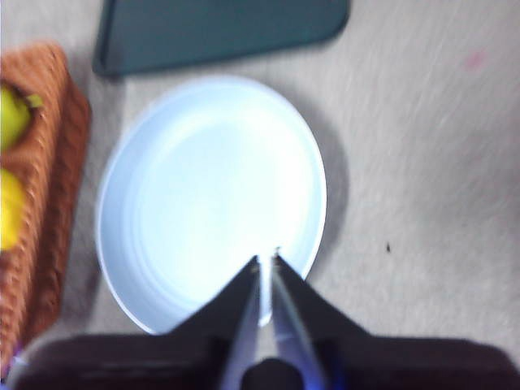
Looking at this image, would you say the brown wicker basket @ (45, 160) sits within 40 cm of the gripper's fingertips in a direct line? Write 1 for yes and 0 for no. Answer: 1
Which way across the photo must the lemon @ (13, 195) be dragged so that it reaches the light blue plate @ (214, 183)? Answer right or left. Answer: right
